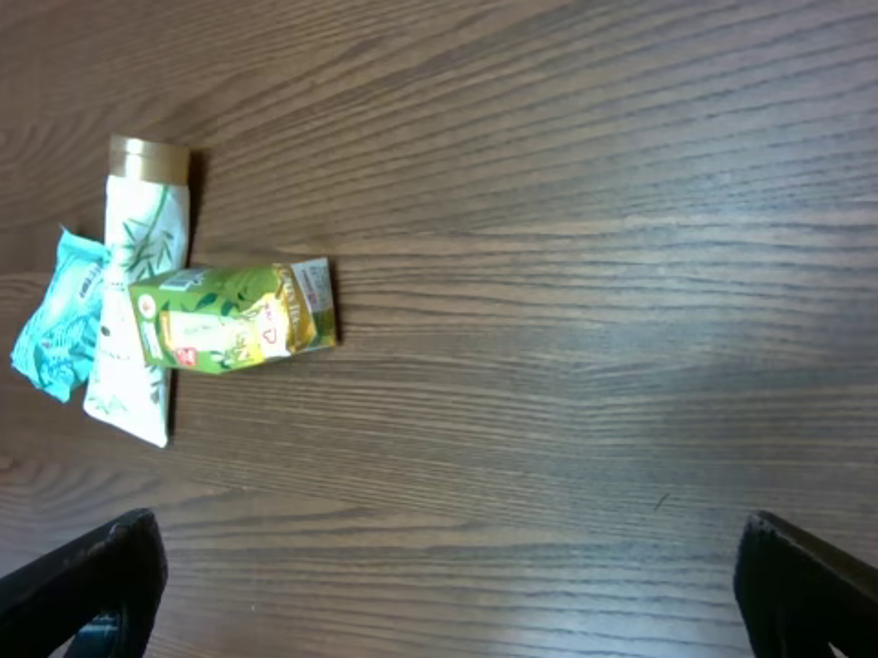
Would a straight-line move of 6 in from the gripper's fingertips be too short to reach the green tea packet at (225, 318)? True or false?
true

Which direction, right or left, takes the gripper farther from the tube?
right

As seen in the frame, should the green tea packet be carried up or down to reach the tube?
up

